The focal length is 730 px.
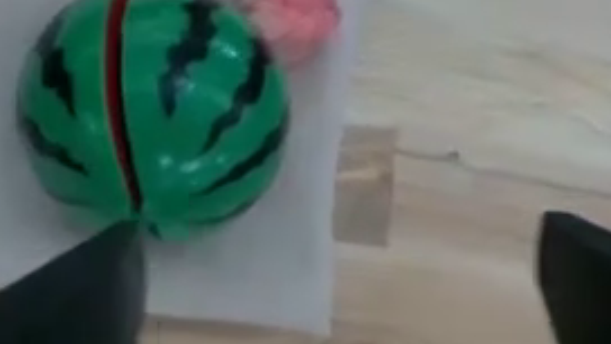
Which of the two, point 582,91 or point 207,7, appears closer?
point 207,7

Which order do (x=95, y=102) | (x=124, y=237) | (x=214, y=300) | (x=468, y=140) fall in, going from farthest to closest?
(x=468, y=140), (x=214, y=300), (x=95, y=102), (x=124, y=237)

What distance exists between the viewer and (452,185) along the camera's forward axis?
0.844 ft

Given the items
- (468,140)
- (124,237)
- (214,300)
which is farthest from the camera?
(468,140)

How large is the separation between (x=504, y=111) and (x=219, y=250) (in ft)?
0.422

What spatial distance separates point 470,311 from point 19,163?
0.157m

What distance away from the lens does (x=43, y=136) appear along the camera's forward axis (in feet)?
0.485

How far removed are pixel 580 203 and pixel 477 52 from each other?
7.0 centimetres

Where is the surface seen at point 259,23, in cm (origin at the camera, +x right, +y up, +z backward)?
(-1.2, 4.0, -19.2)

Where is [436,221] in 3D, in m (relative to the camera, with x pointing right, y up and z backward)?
(0.045, -0.016, -0.253)

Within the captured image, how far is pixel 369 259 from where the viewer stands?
0.790ft

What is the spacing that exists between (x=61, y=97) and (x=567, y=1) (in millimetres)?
219

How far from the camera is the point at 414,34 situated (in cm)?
25.8

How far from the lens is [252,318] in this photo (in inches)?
7.79

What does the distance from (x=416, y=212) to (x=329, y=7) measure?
0.270ft

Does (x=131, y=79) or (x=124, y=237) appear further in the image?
(x=131, y=79)

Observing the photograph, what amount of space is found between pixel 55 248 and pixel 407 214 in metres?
0.118

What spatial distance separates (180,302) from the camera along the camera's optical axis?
193 millimetres

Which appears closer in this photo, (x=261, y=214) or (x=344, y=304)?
(x=261, y=214)

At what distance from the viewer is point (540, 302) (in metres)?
0.267

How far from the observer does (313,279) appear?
0.203m

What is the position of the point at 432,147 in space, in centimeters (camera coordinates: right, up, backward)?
(4.4, 0.9, -25.6)

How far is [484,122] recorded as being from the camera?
267 mm
